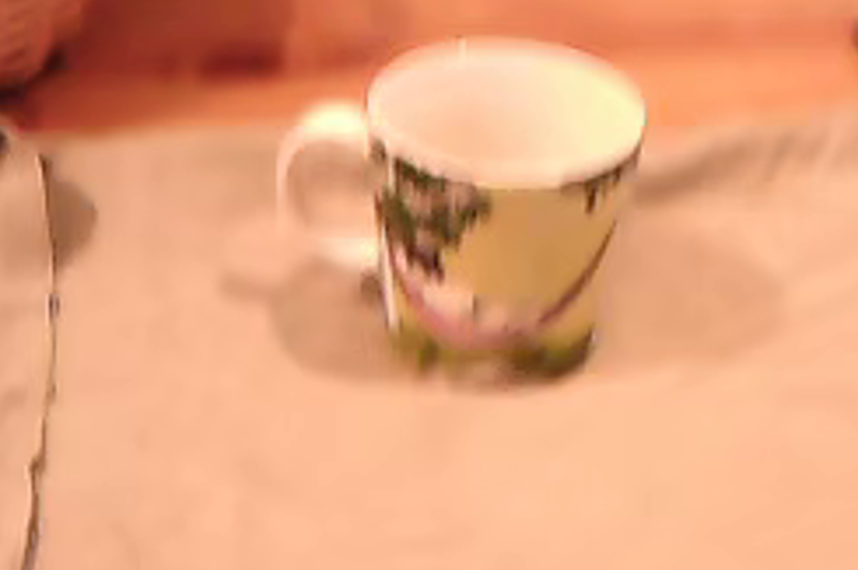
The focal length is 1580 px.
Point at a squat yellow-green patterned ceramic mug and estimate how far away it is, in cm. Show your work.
Pixel: (548, 124)
Opposite edges: (278, 154), (615, 236)
Size in pixels = sqrt((615 - 278)^2 + (236 - 154)^2) = 347 px
True size ≈ 10.7 cm
Depth = focal length * true size / size in pixels = 1580 * 10.7 / 347 = 48.7 cm
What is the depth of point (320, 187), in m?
0.550
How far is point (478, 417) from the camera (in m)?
0.478
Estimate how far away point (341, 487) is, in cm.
44.8
